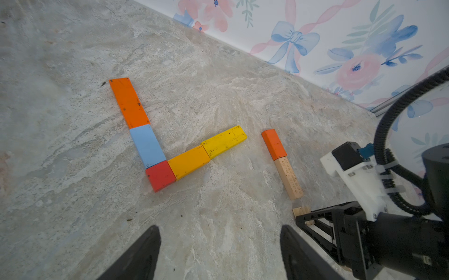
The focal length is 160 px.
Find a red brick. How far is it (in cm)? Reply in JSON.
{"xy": [159, 173], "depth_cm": 21.2}
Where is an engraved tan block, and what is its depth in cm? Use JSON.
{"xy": [289, 179], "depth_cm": 29.6}
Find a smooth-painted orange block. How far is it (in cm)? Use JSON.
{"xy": [136, 118], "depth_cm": 23.3}
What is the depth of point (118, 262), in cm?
6.6
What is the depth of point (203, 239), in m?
0.212
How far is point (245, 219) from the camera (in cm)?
24.6
